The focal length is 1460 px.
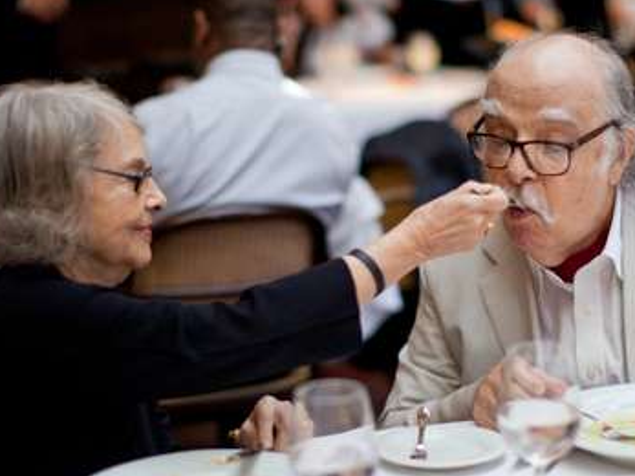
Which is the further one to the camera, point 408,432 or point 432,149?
point 432,149

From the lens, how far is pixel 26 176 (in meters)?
2.20

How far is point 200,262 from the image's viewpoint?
3.70 metres

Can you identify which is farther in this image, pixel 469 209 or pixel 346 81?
pixel 346 81

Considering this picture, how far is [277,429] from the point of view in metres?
2.19

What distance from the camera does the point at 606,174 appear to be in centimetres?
246

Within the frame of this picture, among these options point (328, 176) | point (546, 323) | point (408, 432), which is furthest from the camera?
point (328, 176)

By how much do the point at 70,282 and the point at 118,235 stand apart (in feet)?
0.55

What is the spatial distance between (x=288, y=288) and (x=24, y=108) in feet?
1.68

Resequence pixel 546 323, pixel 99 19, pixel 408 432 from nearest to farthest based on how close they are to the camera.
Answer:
pixel 408 432 < pixel 546 323 < pixel 99 19

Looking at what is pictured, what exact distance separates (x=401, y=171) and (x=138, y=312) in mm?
3632

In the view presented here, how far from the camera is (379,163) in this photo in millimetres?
5543

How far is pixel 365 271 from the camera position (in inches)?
82.5

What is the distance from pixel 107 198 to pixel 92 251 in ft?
0.28

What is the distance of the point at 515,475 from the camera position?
77.5 inches

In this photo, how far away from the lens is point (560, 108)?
2403 mm

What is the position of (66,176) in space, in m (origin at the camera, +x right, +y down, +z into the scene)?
(-0.38, -0.09, 2.22)

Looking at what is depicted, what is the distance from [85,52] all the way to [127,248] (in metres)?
8.01

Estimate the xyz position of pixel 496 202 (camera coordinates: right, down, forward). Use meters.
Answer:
(0.27, -0.05, 2.22)

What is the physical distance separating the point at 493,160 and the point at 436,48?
15.3ft

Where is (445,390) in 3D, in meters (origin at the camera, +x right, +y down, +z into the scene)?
(0.23, 0.27, 2.56)

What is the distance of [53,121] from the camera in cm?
222
